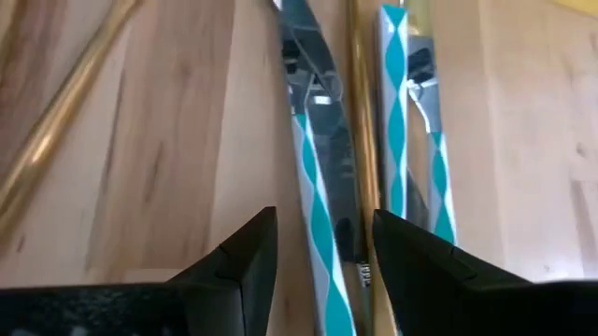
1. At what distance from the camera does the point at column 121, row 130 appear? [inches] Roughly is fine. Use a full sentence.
Measured from the camera, the point at column 121, row 130 is 5 inches away.
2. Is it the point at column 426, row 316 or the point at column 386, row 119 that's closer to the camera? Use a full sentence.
Comparing the point at column 426, row 316 with the point at column 386, row 119, the nearer to the camera is the point at column 426, row 316.
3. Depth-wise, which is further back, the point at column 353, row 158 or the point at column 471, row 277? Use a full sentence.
Of the point at column 353, row 158 and the point at column 471, row 277, the one sitting further away is the point at column 353, row 158.
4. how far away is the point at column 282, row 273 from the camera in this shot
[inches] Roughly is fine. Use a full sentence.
Relative to the camera, the point at column 282, row 273 sits at a depth of 5 inches.
